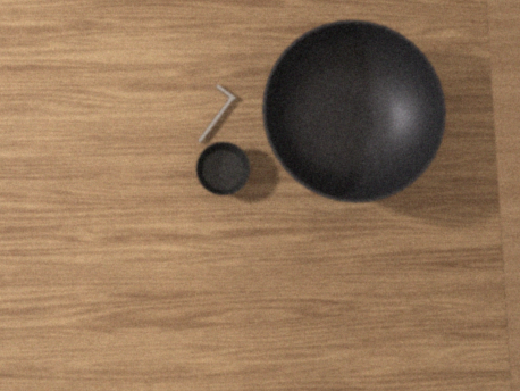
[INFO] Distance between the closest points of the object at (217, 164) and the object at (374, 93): 3.2 cm
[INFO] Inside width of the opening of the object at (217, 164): 5.3 cm
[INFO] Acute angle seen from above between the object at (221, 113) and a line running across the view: 54°
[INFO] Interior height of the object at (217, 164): 1.4 cm
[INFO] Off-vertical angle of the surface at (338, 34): 19°
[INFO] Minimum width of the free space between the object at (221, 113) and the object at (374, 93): 4.5 cm
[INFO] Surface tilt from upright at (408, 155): 33°
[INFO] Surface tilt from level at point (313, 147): 10°
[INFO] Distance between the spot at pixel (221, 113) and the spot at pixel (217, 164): 5.4 cm
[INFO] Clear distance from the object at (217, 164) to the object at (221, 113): 1.3 cm
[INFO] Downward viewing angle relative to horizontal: 84°
